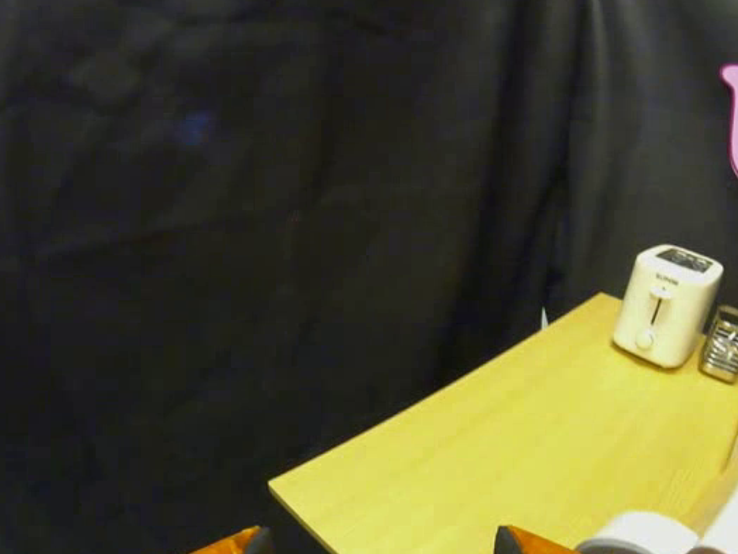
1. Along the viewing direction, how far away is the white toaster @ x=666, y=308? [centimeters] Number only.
55.0
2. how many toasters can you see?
There is one toaster in view.
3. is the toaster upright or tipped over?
The toaster is standing upright.
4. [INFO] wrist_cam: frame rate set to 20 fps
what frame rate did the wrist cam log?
The wrist cam frame rate was logged as 20 fps.
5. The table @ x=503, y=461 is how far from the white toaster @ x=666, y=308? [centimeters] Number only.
37.7
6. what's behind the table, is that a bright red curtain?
No, the curtain behind the table is black, not red.
